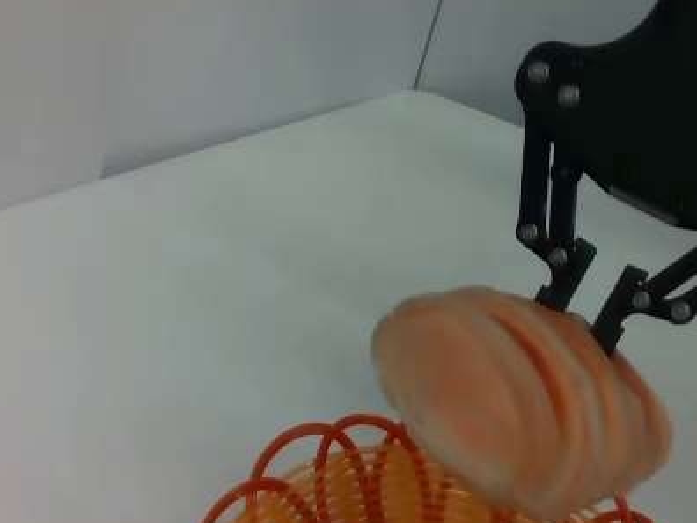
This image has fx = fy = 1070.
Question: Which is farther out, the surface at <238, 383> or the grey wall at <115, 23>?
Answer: the grey wall at <115, 23>

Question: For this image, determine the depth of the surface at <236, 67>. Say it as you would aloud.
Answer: sixty-five centimetres

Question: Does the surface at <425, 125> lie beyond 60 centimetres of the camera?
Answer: yes

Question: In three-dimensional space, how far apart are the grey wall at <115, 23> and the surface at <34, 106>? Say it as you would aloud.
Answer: six centimetres

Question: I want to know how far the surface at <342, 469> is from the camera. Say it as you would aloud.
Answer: thirty-four centimetres

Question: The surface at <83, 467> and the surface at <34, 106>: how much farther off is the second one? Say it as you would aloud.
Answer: fourteen centimetres

